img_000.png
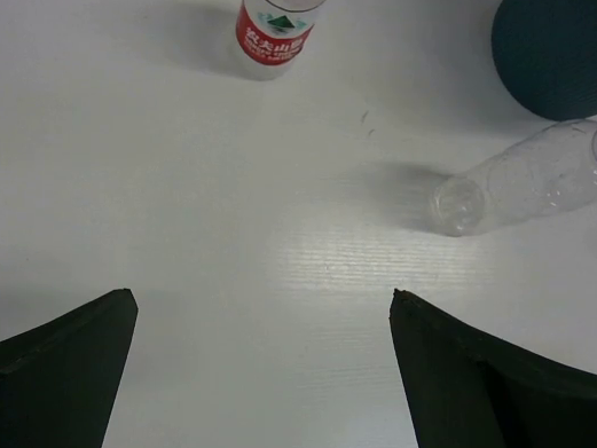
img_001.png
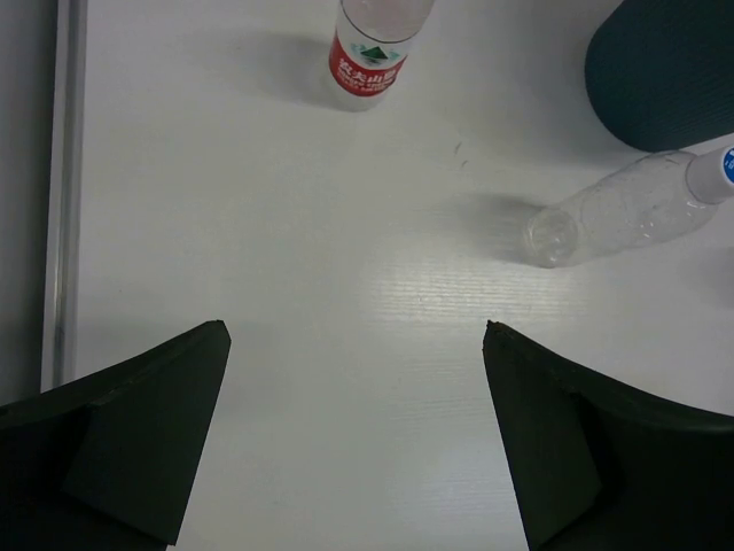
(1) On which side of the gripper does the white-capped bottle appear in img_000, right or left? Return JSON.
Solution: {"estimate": "right"}
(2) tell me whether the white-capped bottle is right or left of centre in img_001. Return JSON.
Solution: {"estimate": "right"}
